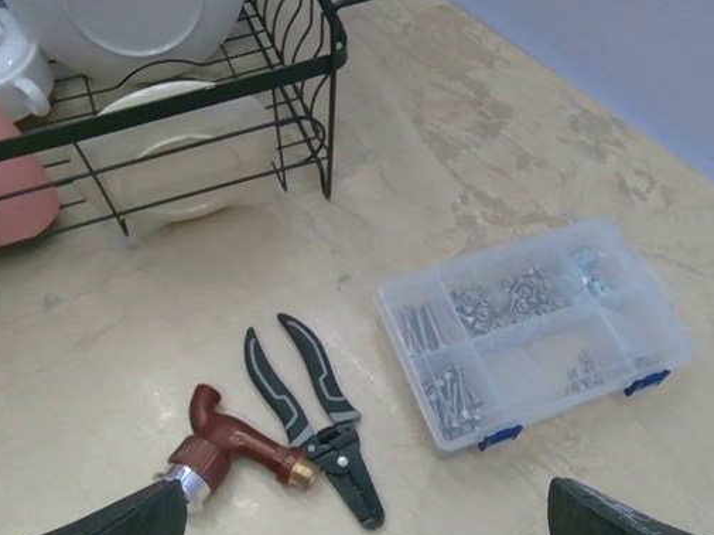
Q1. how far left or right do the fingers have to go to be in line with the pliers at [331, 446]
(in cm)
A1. Left 2.5 cm

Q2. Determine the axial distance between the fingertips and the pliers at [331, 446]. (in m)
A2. About 0.184 m

